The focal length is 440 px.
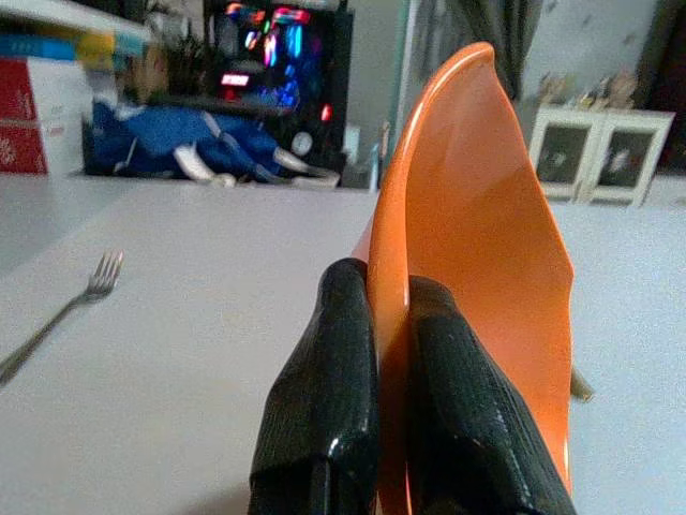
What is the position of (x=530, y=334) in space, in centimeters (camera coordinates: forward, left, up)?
(20.8, -8.7, -3.7)

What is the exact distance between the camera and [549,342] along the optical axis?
8.18 inches

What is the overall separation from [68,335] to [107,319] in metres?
0.03

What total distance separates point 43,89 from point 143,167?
20.8cm

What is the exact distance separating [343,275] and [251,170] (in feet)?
3.02

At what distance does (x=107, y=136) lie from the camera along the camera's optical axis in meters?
0.89

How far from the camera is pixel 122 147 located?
89.1cm

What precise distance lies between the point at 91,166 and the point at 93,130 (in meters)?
0.08

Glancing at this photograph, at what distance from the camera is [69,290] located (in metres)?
0.40

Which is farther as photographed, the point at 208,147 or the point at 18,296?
the point at 208,147

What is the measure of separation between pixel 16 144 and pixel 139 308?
2.058 feet

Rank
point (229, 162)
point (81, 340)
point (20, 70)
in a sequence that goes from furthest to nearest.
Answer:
point (229, 162) → point (20, 70) → point (81, 340)

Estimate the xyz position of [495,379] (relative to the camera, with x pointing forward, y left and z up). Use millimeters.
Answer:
(63, -22, -18)

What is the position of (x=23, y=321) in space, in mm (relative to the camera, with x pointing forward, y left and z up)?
(352, 262, -53)

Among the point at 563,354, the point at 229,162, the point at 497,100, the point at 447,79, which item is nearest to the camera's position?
the point at 447,79

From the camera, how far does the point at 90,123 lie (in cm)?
92.1

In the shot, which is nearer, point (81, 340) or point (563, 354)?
point (563, 354)

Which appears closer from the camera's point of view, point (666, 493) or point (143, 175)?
point (666, 493)

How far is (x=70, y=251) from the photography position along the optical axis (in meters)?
0.48

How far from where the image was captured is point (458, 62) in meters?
0.11

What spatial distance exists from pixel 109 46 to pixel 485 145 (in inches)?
38.55

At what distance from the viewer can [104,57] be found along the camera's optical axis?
2.931ft

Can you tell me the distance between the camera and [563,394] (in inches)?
7.97
